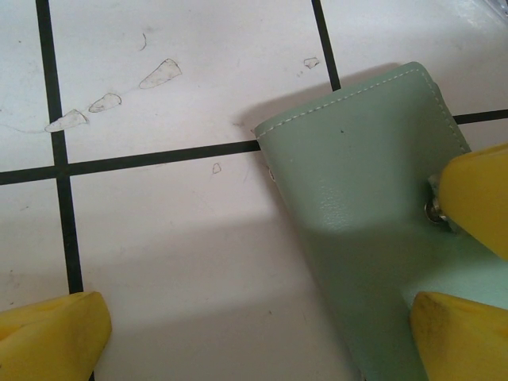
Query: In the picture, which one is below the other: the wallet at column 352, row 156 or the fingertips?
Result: The fingertips
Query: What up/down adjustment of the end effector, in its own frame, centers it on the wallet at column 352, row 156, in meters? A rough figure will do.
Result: Up: 0.04 m
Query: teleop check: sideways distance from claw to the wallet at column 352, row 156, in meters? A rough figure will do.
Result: Right: 0.03 m
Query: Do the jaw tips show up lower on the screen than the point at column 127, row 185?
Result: Yes
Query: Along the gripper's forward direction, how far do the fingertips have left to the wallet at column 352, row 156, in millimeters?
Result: 29 mm
